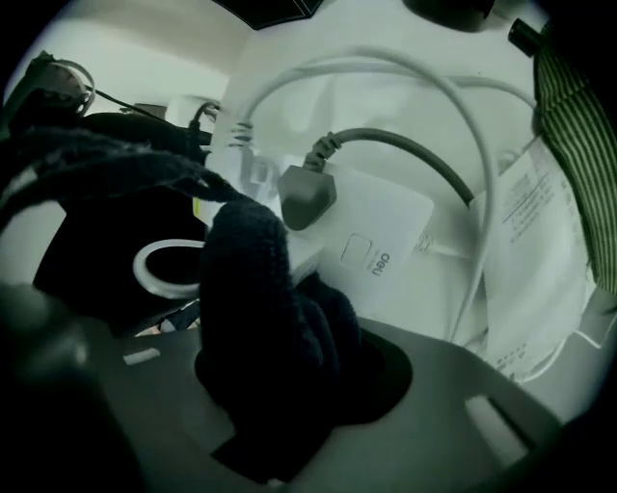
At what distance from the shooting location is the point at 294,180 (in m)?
0.082

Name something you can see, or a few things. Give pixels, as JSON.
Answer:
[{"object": "white power strip", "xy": [362, 236]}, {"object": "dark cloth", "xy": [261, 307]}, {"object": "grey plug", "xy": [306, 193]}]
